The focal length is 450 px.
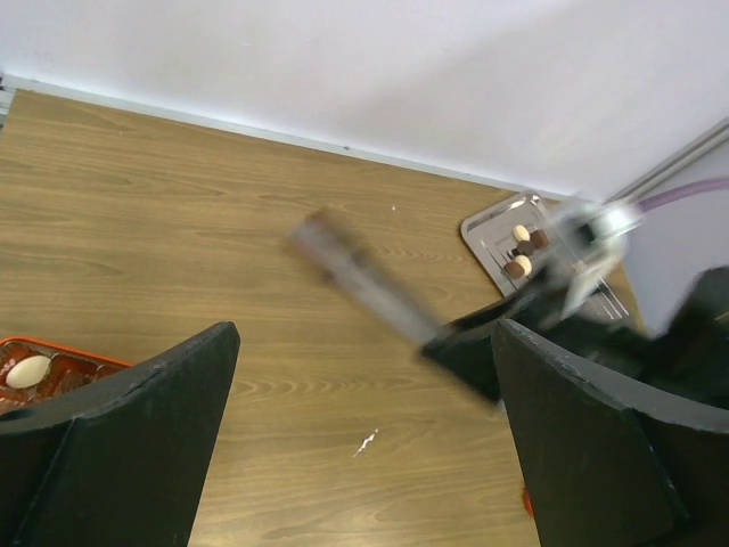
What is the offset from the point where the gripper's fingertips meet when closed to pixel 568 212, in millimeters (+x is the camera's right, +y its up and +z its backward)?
(137, 61, -148)

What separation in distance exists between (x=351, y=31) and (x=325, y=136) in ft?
0.653

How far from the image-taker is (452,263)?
0.766 metres

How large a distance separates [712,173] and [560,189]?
10.86 inches

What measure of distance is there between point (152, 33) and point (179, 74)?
6.5cm

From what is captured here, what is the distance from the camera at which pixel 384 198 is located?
2.526ft

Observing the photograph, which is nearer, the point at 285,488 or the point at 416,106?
the point at 285,488

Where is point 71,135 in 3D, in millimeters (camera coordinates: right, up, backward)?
(-403, 192, -597)

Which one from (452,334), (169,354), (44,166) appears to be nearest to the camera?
(169,354)

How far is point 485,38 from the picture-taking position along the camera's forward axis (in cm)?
62.7

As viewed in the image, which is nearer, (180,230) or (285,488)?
(285,488)

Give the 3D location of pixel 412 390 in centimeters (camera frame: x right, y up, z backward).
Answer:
(6.3, -16.1, -63.2)

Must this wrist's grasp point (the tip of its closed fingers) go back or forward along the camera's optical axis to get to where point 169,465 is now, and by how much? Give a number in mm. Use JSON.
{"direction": "back", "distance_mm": 49}

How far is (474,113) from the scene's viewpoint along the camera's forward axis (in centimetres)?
75.8

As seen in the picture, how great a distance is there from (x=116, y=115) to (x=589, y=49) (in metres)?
0.706

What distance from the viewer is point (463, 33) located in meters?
0.618

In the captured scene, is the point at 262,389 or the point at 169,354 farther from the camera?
the point at 262,389

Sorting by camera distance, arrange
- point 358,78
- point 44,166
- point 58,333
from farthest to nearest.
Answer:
point 358,78 > point 44,166 > point 58,333

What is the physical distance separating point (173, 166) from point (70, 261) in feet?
0.635

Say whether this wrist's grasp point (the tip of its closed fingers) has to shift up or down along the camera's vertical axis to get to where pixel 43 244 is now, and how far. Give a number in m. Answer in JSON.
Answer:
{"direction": "up", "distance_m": 0.056}

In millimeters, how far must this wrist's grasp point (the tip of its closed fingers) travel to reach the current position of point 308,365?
457

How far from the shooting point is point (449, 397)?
65.0 cm

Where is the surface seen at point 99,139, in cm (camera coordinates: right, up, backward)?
(-37.3, 19.0, -61.1)

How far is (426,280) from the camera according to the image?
72.8 centimetres

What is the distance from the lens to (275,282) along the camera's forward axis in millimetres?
622

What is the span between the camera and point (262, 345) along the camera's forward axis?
57.6 cm

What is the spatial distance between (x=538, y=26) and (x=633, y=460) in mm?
696
